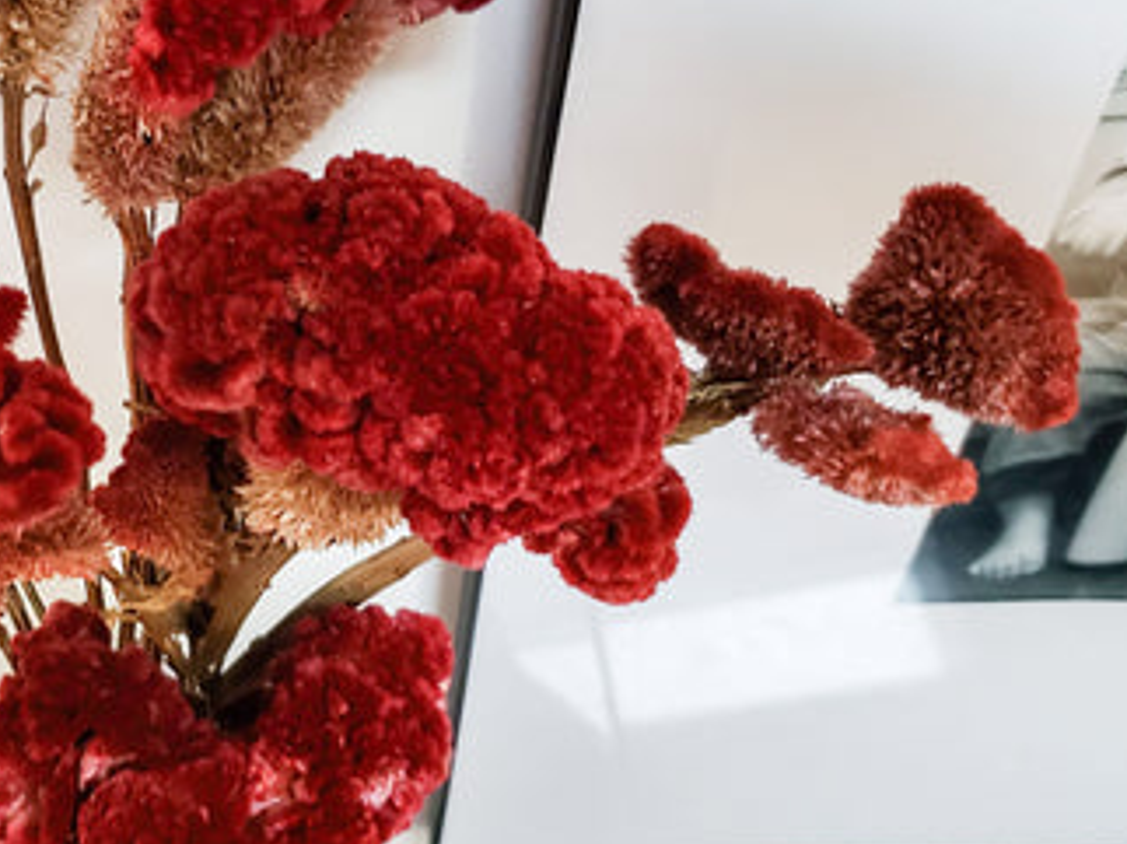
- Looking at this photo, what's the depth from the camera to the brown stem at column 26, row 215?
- around 540 millimeters
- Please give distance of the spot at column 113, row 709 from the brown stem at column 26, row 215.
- around 137 millimeters
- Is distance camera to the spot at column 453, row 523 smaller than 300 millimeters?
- no
